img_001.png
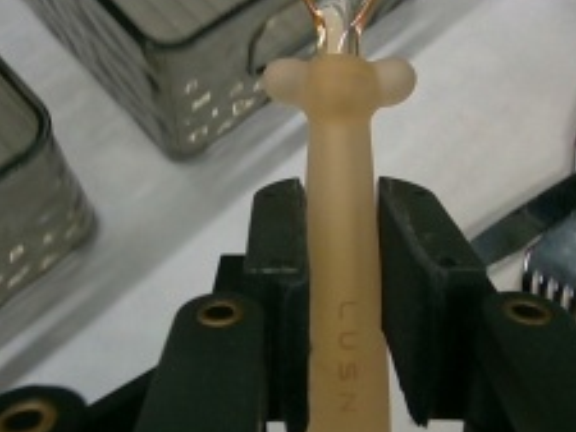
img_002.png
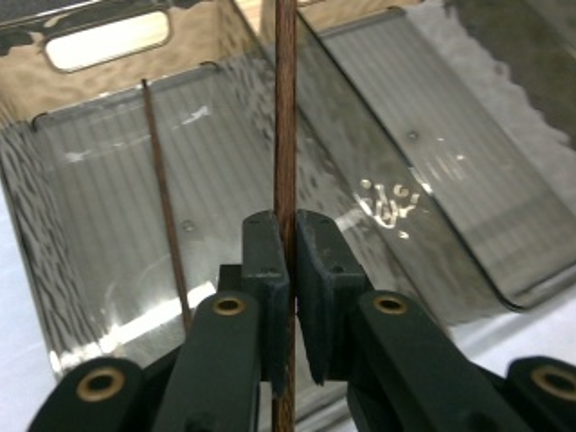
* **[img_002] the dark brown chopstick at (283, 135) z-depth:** 3.5 inches
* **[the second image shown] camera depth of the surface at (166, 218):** 10.0 inches
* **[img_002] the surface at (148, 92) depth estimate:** 11.5 inches
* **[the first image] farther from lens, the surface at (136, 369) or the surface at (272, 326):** The surface at (136, 369)
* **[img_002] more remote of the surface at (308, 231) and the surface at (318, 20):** The surface at (318, 20)
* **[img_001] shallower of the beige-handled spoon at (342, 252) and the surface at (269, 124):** The beige-handled spoon at (342, 252)
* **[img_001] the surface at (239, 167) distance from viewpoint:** 8.8 inches
